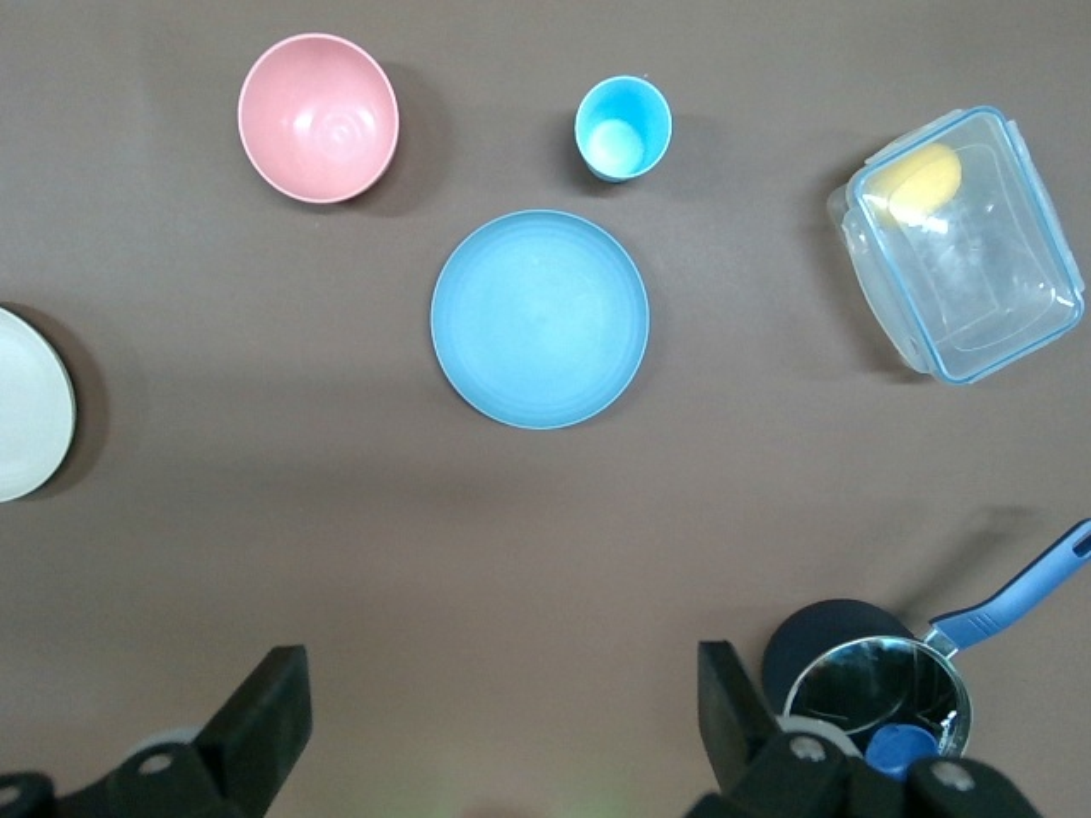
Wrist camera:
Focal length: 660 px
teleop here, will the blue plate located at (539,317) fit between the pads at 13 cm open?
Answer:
No.
